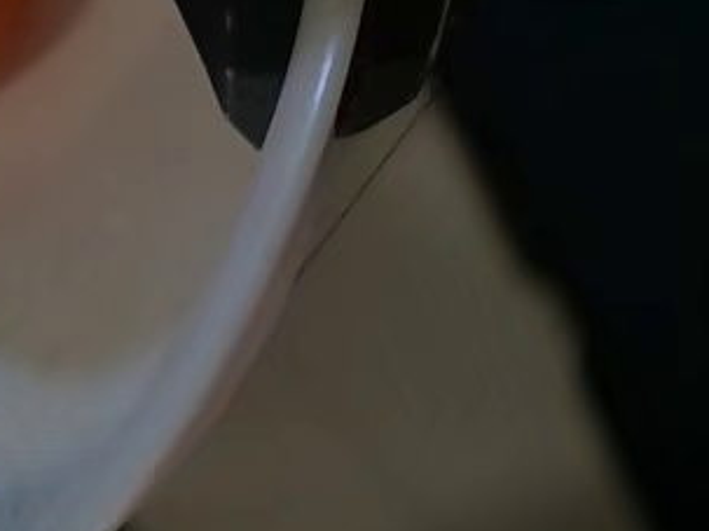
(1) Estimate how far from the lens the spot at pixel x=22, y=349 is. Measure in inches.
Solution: about 5.3 inches
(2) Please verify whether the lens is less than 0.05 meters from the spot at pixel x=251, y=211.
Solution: no
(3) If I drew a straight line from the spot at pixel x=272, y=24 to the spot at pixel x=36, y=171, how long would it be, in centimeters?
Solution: about 7.8 centimeters
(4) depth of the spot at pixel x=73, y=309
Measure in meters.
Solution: about 0.132 meters
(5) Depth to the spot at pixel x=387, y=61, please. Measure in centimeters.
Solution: about 7.9 centimeters
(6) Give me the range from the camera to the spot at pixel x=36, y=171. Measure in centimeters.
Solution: about 13.9 centimeters
